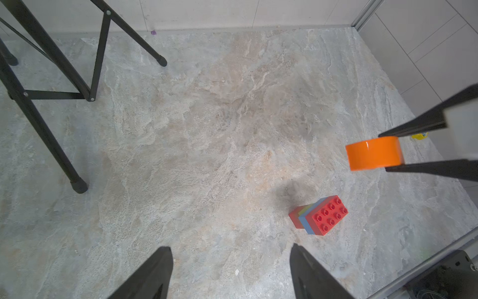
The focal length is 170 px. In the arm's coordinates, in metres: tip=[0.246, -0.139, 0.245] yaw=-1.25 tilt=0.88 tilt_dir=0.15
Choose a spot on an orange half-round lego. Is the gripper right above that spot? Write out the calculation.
Orange half-round lego: at (376, 153)
Spot straight below the gripper: (207, 238)
Gap right in the image ≈ 0.185 m
Gap up in the image ≈ 0.090 m
Image right, in the arm's axes = (cos(yaw), sin(yaw)) = (cos(-1.25), sin(-1.25)) = (0.315, -0.949)
Image up, in the arm's axes = (-sin(yaw), cos(yaw)) = (0.949, 0.315)
Move = gap right × image right + gap up × image up = 0.185 × (0.315, -0.949) + 0.090 × (0.949, 0.315) = (0.144, -0.147) m
Target = tip + move = (0.246, -0.139) + (0.144, -0.147) = (0.390, -0.286) m
Length of the move = √(0.144² + (-0.147)²) = 0.206 m
Lined up (within 0.02 m)? 0.206 ≥ 0.02, so no
